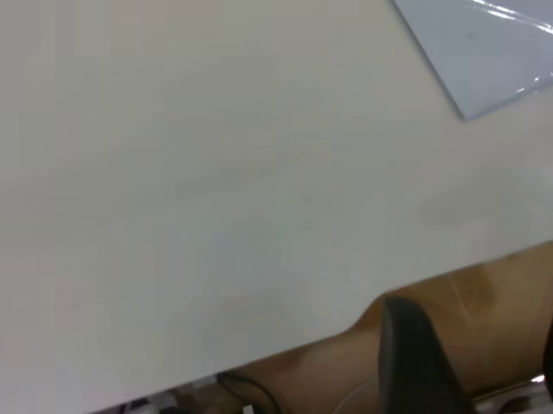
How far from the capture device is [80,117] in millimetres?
567

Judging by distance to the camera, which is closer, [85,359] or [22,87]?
[85,359]

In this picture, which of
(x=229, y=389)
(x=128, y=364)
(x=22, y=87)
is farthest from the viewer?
(x=229, y=389)

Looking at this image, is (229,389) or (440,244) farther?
(229,389)

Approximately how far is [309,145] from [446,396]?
1.548 feet

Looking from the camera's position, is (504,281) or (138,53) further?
(504,281)

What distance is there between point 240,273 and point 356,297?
0.11 meters

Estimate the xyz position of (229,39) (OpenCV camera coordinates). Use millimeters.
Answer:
(-51, -183, 583)

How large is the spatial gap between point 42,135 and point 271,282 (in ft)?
0.94

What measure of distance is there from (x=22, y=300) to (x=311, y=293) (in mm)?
279

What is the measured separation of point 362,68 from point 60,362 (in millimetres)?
419

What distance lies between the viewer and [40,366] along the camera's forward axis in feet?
1.64

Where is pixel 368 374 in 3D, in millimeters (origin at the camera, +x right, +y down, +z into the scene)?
(226, 414, 1304)

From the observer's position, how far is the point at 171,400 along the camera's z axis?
1.31 m

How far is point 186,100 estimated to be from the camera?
22.31 inches

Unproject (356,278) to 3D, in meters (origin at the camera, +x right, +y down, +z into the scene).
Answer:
(0.077, 0.069, 0.507)

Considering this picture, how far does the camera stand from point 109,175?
54.8 cm

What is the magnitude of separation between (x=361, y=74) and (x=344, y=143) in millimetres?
80

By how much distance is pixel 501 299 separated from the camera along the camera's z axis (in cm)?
135.3

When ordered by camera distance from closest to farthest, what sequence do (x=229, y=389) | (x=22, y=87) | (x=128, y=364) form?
(x=128, y=364) → (x=22, y=87) → (x=229, y=389)

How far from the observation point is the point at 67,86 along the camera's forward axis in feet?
1.90

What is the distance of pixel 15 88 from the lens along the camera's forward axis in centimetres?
58.0

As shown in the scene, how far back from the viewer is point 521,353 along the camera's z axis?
1322 mm
